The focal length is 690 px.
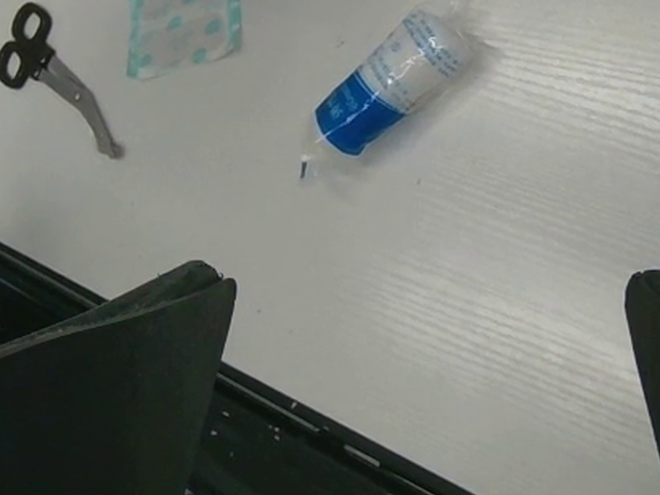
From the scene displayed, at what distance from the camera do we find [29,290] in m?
0.511

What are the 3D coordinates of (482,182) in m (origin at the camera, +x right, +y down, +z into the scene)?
(0.075, -0.032, 0.332)

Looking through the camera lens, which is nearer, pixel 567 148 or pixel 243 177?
pixel 567 148

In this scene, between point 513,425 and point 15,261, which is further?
point 15,261

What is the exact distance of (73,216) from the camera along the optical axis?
1.621ft

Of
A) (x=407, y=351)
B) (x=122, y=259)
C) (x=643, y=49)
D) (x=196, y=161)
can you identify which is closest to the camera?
(x=643, y=49)

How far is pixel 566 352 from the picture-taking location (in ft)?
1.023

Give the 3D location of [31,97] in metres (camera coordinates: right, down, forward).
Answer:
(-0.207, -0.107, 0.517)

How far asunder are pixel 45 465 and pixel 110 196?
1.328ft

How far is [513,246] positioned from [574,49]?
9.8 cm

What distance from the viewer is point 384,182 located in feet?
1.188

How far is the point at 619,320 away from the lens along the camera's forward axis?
297mm

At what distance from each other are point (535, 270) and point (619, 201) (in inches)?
2.00

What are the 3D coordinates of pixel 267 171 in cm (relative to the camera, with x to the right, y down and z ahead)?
(-3.4, -4.4, 40.4)

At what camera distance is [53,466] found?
0.299 feet

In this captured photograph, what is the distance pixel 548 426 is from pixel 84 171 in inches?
13.41

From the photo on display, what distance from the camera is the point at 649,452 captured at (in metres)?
0.293

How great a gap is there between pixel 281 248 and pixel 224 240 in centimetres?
4.2

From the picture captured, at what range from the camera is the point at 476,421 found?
0.338 m

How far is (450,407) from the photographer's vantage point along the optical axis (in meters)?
0.345

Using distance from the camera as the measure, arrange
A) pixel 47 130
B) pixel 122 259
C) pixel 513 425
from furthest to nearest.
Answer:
pixel 47 130 > pixel 122 259 > pixel 513 425

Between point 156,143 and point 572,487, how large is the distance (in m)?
0.313

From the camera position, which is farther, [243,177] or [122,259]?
[122,259]
